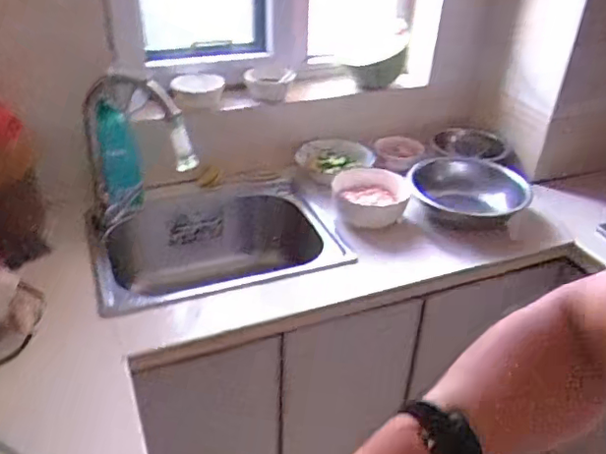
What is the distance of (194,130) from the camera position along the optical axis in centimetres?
159.9

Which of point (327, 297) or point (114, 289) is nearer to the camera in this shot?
point (114, 289)

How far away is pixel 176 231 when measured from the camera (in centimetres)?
149.5

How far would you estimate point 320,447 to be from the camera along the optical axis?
155.8 cm

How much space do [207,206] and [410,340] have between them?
24.59 inches

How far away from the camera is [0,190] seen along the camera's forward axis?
1.201m

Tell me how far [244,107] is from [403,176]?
0.461m

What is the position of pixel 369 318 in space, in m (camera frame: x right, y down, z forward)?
(0.162, 0.224, 1.399)

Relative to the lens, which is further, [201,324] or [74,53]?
[201,324]

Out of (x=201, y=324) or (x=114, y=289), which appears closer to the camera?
(x=114, y=289)

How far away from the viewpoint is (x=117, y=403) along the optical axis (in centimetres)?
150.3

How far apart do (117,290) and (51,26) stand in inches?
21.08

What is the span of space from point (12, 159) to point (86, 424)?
27.85 inches

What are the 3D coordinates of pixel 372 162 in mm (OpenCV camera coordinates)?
(183, -170, 1518)

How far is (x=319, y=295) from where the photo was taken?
1305 mm

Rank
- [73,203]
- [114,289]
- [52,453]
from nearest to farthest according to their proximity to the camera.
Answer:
[114,289], [73,203], [52,453]

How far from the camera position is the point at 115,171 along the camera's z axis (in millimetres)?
1347

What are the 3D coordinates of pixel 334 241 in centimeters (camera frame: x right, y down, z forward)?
(7.5, 3.4, 135.1)

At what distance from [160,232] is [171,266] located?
0.103m

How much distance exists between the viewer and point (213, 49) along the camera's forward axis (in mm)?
1567

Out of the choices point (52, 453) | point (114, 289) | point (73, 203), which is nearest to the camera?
point (114, 289)

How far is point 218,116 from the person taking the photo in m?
1.557

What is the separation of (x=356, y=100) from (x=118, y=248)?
774 mm
